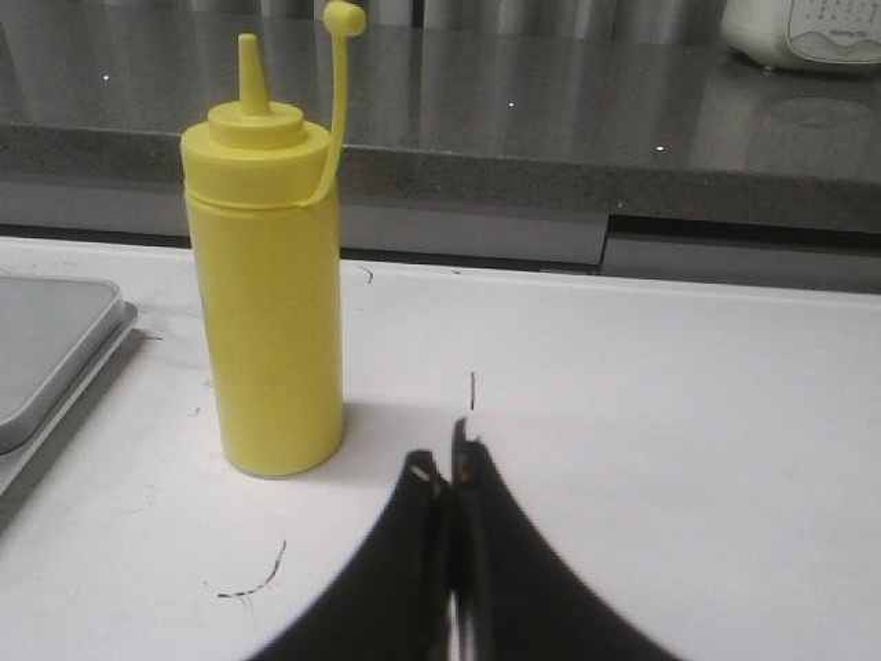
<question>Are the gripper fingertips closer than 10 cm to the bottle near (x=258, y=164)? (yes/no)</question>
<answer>No.</answer>
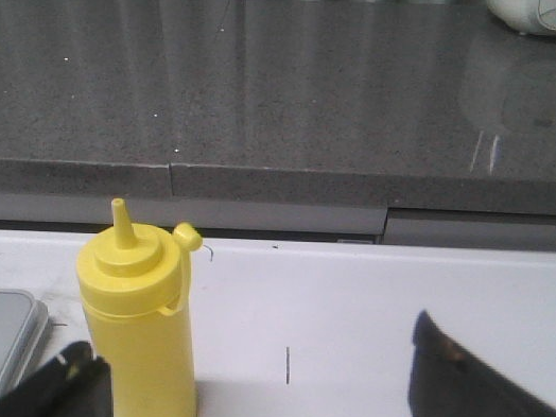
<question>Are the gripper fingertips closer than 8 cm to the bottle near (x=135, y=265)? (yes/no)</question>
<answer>No.</answer>
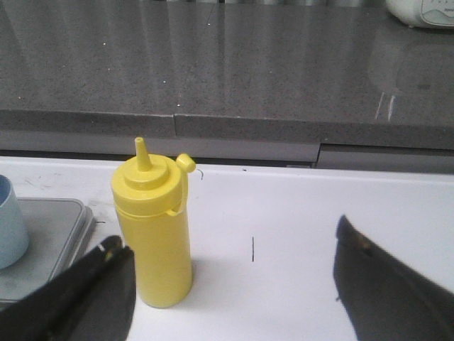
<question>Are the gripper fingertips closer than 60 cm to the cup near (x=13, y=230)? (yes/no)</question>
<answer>Yes.</answer>
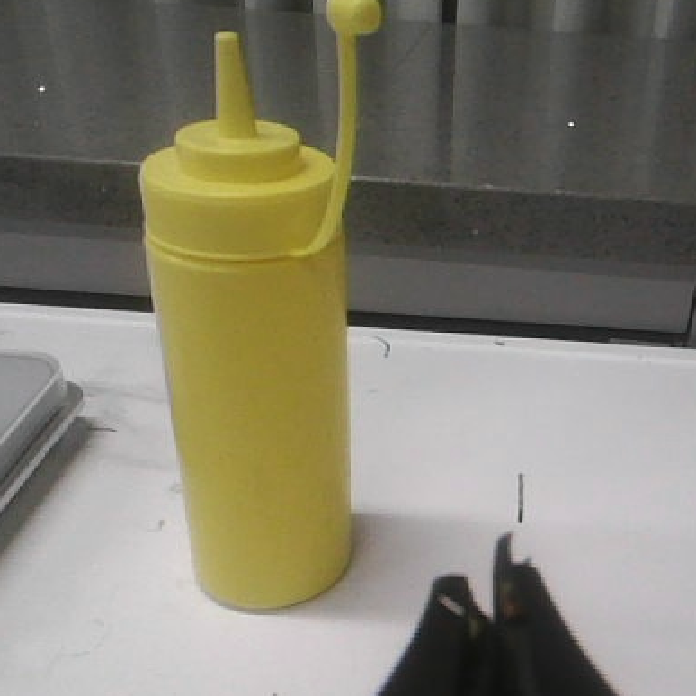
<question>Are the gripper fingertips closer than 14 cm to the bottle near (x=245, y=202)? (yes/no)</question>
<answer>No.</answer>
